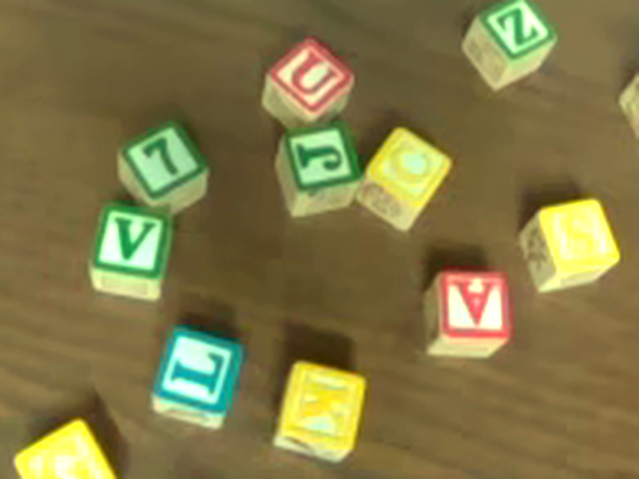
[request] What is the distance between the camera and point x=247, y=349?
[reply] 47.4cm or so.
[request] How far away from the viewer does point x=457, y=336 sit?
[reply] I'd say 46.0cm.
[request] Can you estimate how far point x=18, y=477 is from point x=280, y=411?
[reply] Straight line: 11.2cm.
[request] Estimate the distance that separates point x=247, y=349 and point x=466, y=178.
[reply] Estimated: 13.5cm.
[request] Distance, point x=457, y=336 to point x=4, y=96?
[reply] About 23.7cm apart.
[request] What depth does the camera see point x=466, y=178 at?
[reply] Estimated at 51.7cm.
